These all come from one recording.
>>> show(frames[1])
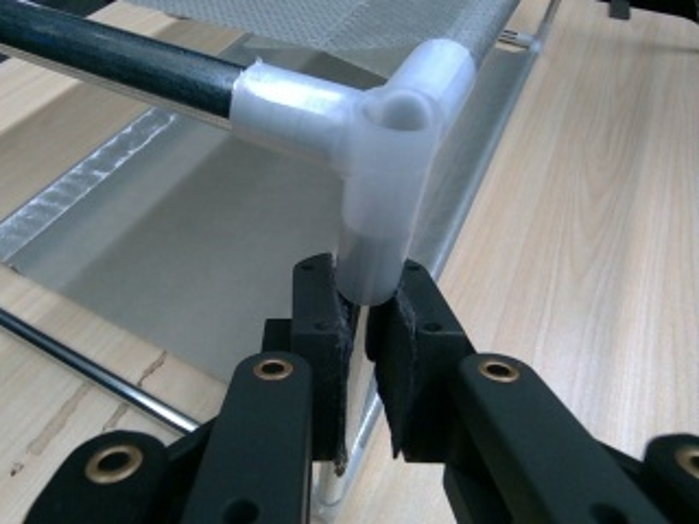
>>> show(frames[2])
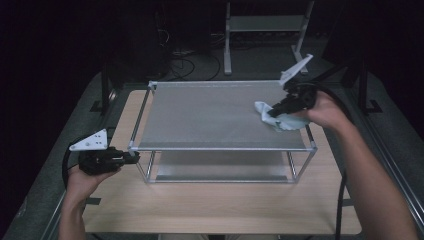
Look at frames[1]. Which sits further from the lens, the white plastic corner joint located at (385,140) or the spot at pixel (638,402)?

the spot at pixel (638,402)

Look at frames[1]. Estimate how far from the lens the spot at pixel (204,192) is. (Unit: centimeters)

33.0 cm

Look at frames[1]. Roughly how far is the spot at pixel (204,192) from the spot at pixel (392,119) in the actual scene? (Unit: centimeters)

28.7 cm

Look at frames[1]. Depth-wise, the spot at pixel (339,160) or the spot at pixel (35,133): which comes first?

the spot at pixel (339,160)

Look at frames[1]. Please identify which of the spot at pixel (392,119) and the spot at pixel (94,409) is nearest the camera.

the spot at pixel (392,119)

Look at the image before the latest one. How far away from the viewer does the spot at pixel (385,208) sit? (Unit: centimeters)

7.5 cm

